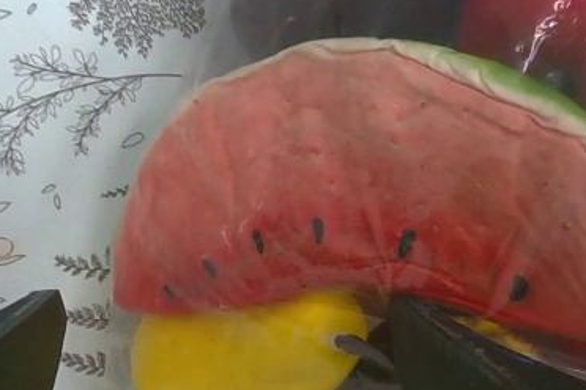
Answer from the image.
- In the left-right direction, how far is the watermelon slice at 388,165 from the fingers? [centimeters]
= right 3.6
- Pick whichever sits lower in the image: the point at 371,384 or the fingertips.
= the point at 371,384
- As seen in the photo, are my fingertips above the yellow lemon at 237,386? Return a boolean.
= true
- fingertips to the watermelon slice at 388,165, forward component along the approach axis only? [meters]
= 0.016
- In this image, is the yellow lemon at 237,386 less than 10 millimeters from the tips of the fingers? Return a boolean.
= false
